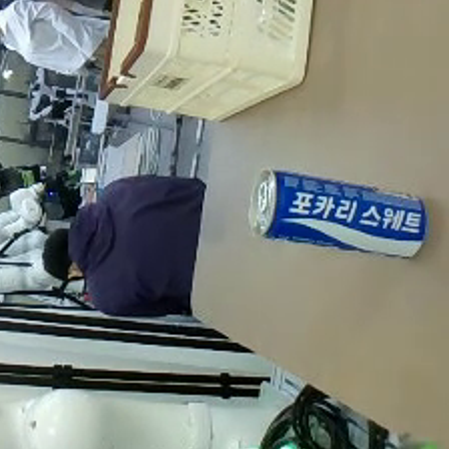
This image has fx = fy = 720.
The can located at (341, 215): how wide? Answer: 4.9 centimetres
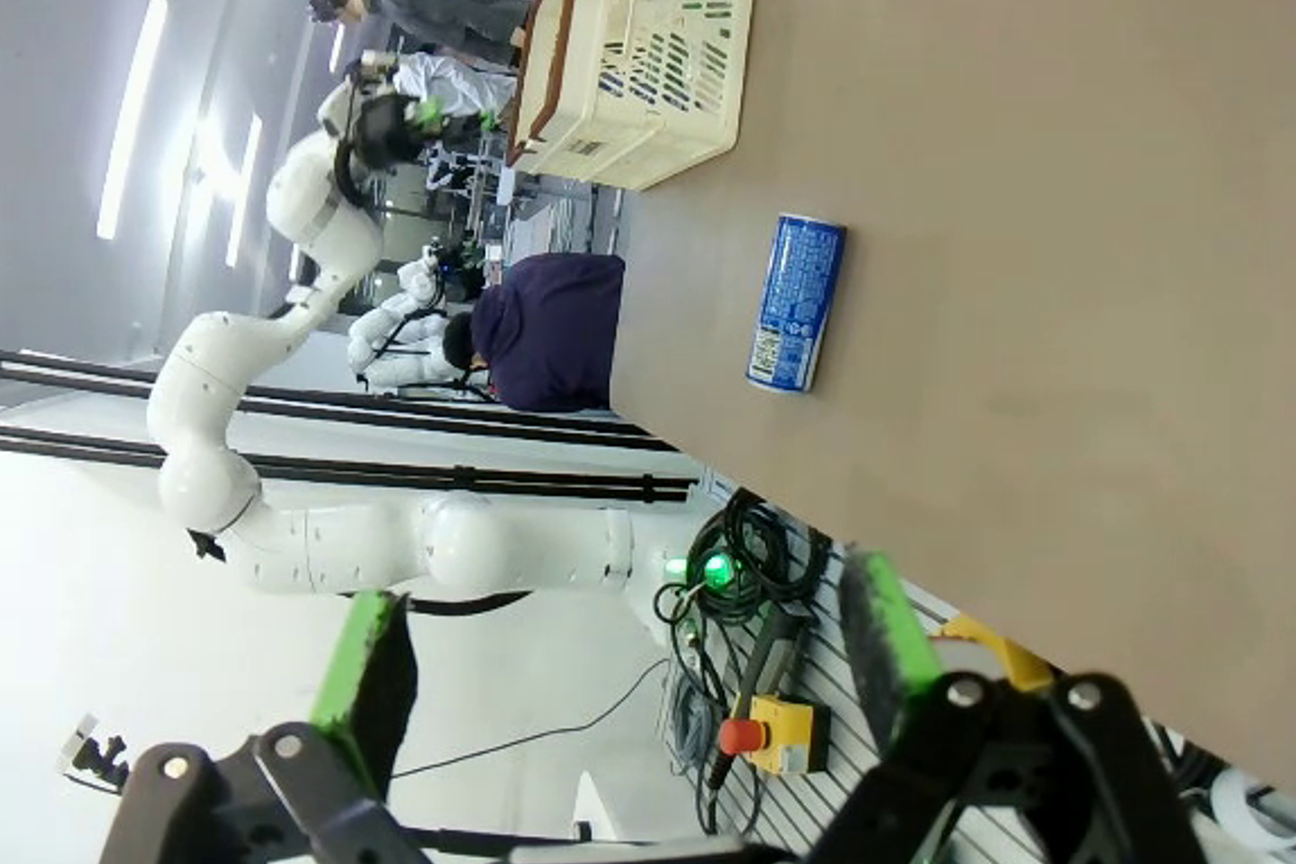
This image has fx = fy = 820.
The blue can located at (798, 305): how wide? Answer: 5.1 centimetres
